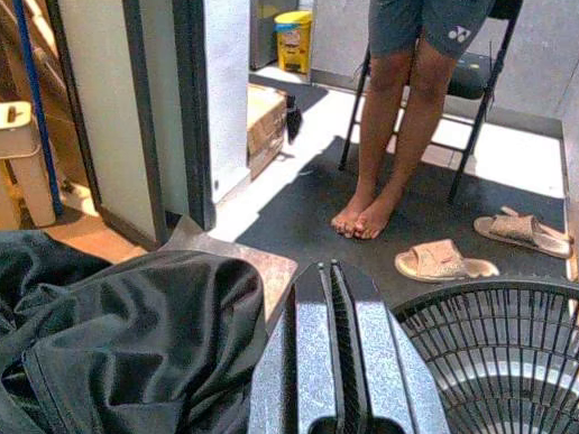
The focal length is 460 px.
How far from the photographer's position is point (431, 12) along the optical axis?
1.140 metres

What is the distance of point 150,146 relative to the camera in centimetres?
100.1

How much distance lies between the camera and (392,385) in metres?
0.073

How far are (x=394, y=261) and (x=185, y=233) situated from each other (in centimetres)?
58.9

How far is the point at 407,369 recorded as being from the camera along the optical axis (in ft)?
0.249

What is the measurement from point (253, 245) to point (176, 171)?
0.977 feet

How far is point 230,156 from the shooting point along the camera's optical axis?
130.2cm

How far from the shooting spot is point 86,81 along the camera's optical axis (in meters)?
1.023

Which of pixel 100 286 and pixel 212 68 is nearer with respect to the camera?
pixel 100 286

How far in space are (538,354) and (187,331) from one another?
267 mm

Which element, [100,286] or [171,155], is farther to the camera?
[171,155]

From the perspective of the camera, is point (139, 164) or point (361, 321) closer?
point (361, 321)

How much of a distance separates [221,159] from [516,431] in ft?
3.393

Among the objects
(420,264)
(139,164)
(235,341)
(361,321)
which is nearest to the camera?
(361,321)

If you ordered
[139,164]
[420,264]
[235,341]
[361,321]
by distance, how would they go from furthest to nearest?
[420,264]
[139,164]
[235,341]
[361,321]

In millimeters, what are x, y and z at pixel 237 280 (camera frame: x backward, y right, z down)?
(-357, -42, 51)

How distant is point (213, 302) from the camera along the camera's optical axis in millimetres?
334

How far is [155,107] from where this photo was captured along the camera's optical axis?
3.465ft

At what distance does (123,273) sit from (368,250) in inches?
39.73

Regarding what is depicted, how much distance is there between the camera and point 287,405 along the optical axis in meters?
0.071

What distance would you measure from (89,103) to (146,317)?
2.899 feet

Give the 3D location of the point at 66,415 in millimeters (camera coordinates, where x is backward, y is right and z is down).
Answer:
(-265, -133, 119)

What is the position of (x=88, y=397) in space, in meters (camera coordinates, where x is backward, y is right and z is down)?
(-0.273, -0.124, 0.111)
